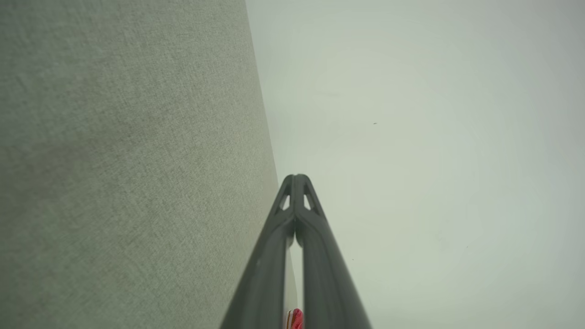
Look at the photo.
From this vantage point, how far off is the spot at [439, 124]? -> 550 mm
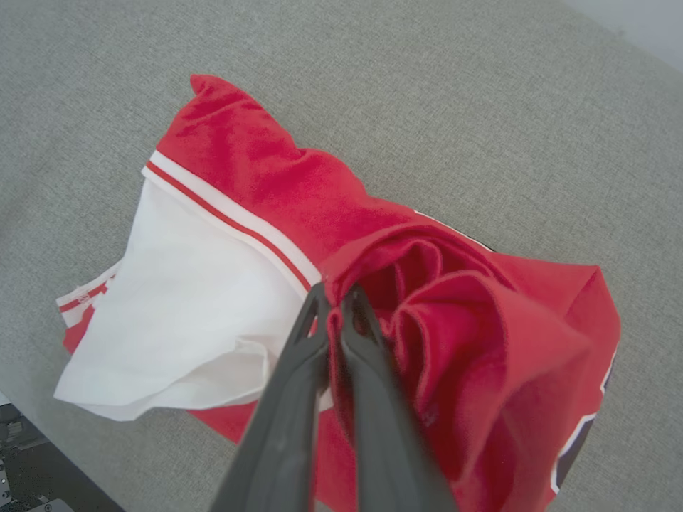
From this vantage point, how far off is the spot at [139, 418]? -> 189 mm
